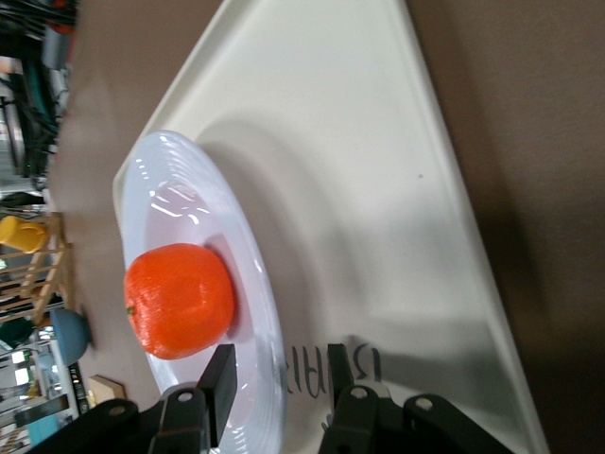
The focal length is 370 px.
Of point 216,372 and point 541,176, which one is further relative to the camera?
point 216,372

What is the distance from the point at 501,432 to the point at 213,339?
16.2 centimetres

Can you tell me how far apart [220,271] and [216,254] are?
0.054 feet

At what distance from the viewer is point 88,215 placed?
61.4cm

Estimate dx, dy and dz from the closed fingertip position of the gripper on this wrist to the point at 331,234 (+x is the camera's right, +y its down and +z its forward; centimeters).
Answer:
(2.3, -5.7, 0.6)

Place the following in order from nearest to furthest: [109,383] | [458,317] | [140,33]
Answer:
[458,317]
[140,33]
[109,383]

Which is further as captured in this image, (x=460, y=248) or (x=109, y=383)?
(x=109, y=383)

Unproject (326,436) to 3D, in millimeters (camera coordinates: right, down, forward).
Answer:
(5, 51, 89)

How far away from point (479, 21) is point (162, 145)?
0.17m

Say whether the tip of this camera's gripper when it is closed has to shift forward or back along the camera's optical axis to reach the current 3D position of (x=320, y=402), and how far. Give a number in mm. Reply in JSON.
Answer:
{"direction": "forward", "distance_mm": 34}

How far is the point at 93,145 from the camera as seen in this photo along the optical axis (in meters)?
0.51

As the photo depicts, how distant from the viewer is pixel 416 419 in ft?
0.34

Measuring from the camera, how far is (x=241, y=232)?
0.17 m

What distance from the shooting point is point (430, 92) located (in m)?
0.12

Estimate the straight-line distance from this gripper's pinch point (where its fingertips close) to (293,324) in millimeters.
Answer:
42

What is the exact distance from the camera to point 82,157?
57.4cm

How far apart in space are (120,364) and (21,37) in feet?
1.99

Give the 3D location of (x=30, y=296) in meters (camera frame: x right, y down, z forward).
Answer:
(-0.703, 0.174, 0.929)

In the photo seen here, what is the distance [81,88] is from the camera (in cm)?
51.5

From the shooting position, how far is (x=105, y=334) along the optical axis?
671 mm

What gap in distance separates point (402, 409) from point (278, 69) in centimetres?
15.5

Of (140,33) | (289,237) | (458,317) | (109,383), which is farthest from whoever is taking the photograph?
(109,383)

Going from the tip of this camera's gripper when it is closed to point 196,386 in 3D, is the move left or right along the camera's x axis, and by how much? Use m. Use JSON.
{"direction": "left", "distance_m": 0.026}

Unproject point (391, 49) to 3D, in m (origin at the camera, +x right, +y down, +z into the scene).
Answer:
(0.031, -0.063, 0.128)

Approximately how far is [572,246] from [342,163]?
87 mm

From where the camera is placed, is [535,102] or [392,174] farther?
[392,174]

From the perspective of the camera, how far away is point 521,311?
0.378 feet
